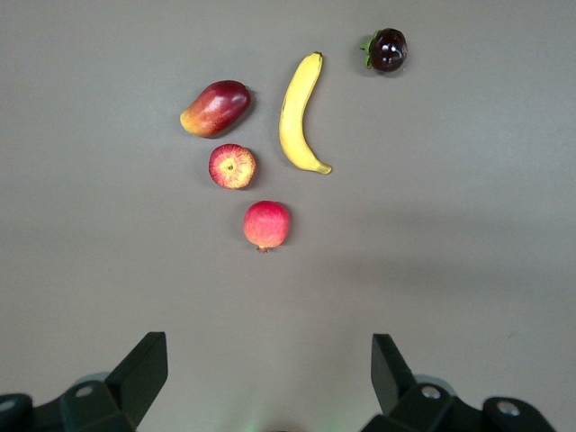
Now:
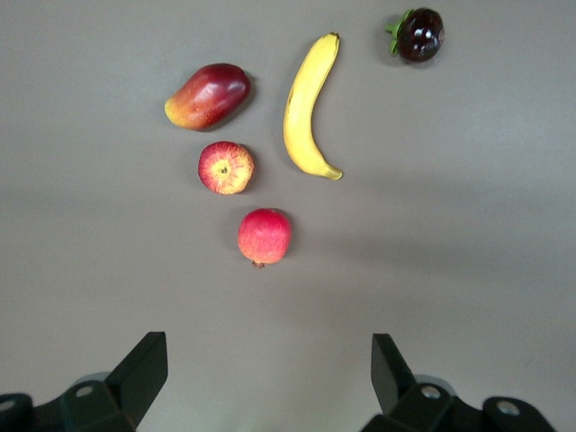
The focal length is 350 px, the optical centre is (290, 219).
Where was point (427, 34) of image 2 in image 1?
[393, 48]
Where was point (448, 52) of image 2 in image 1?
[412, 63]
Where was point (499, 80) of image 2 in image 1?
[459, 83]
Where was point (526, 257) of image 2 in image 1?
[498, 236]
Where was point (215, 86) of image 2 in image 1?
[221, 99]
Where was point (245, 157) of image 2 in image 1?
[247, 156]
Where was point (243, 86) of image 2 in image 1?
[244, 98]
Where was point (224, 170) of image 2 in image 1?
[230, 167]
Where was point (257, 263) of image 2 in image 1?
[261, 248]
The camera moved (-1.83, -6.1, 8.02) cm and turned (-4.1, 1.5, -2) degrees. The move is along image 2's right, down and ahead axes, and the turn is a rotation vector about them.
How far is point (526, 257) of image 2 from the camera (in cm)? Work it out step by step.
Same point in image 1: (498, 236)
Lens distortion: small
With the camera's turn undone = (498, 236) rotated by (4.1, -1.5, 2) degrees = (485, 218)
Parallax in x = 485 − 526 = -41 px
Pixels from centre = 485 − 290 = 195 px
Depth = (focal length × move right − pixels from centre × move ahead) ÷ parallax = (350 × (-1.83) − 195 × 8.02) ÷ (-41) = (-640.5 − 1563.9) ÷ (-41) = -2204.4 ÷ (-41) = 53.8 cm
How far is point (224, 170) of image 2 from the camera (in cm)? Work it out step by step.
Same point in image 1: (230, 167)
Lens distortion: small
With the camera's turn undone = (230, 167) rotated by (4.1, -1.5, 2) degrees = (222, 138)
Parallax in y = 138 − 170 = -32 px
Pixels from centre = 138 − 219 = -81 px
Depth = (focal length × move down − pixels from centre × move ahead) ÷ parallax = (350 × (-6.1) − (-81) × 8.02) ÷ (-32) = (-2135 − (-649.62)) ÷ (-32) = -1485.38 ÷ (-32) = 46.4 cm
